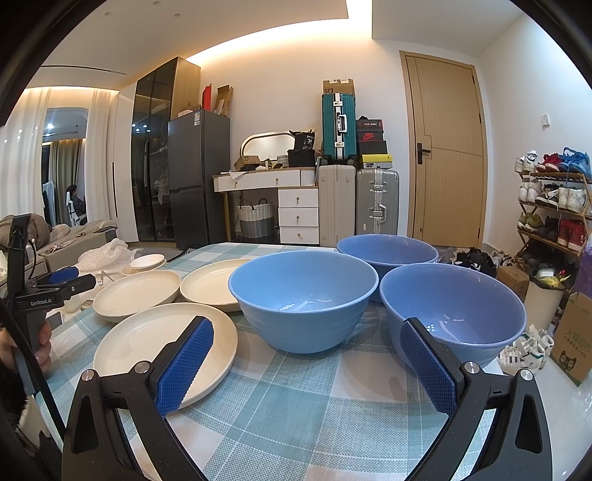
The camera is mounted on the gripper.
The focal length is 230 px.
Operator: Which side of the photo is the beige plate at (x=140, y=291) on, left or right?
Robot: left
Operator: If the centre marker had to be moved to sit on the beige plate at (x=140, y=291), should the marker go left or right?
Robot: left
